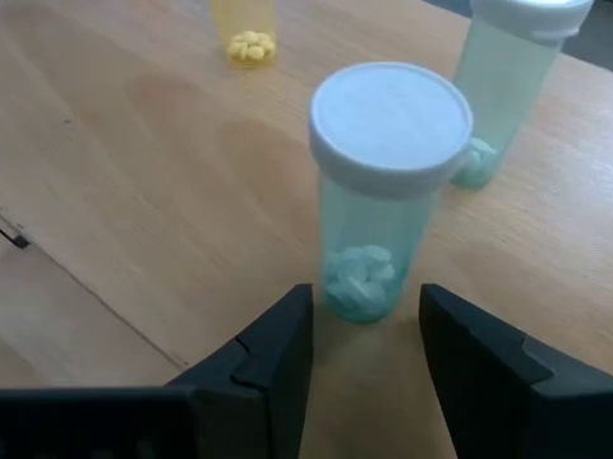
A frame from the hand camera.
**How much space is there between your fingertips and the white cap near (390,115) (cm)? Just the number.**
5.7

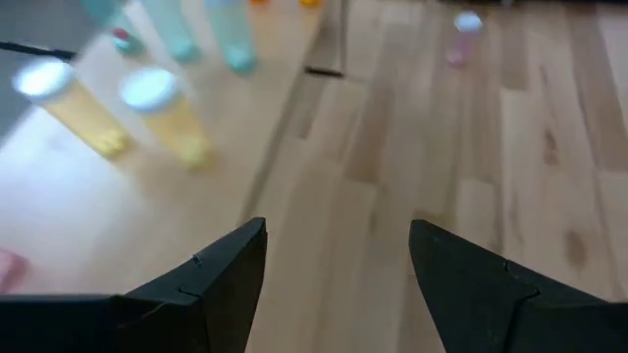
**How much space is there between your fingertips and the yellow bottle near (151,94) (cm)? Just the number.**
11.7

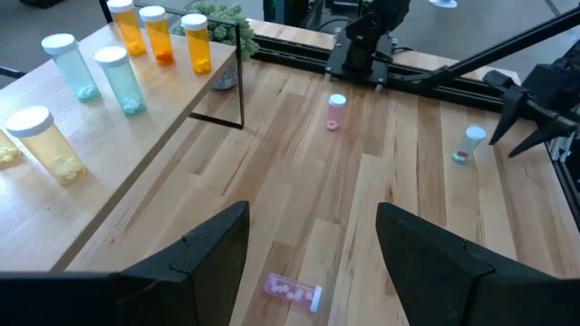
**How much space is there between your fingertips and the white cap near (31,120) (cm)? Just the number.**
21.3

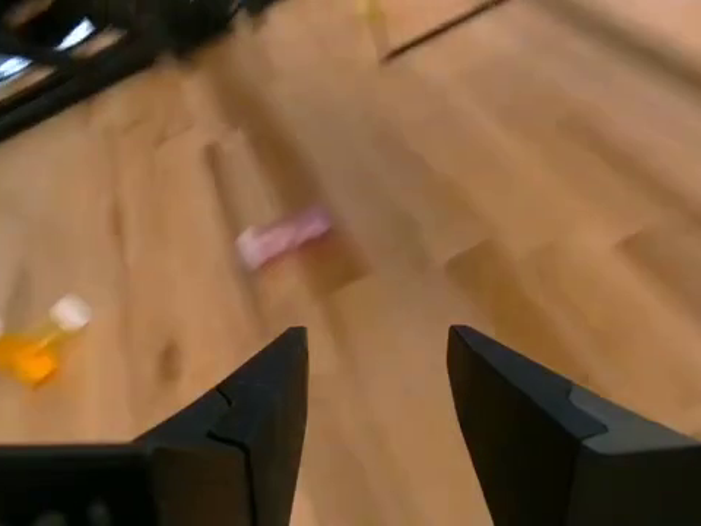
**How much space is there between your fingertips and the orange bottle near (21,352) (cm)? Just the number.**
33.2

